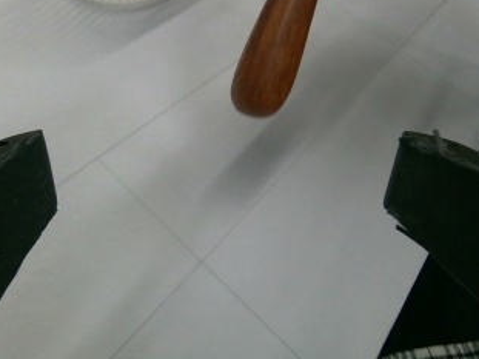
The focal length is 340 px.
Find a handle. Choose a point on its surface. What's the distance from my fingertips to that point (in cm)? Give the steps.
Where the fingertips would meet: at (213, 159), depth ≈ 10.8 cm
Handle: at (273, 54), depth ≈ 15.7 cm
Ahead = object depth − fingertip depth = 15.7 − 10.8 = 4.9 cm
Right of the fingertips ≈ 3.0 cm
Down from the fingertips ≈ -5.2 cm
Distance = √(ahead² + right² + down²) = √(4.9² + 3.0² + (-5.2)²) = 7.7 cm
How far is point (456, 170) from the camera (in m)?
0.068
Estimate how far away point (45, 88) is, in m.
0.232
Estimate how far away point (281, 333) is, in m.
0.185
